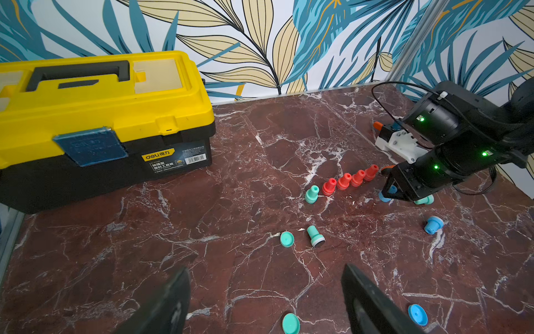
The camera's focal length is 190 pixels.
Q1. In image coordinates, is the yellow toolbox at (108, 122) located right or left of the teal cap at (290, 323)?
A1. left

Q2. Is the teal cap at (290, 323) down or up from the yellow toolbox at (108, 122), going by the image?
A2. down

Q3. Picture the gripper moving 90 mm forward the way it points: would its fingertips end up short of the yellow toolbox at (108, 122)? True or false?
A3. True

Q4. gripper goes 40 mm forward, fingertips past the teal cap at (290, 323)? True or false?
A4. False

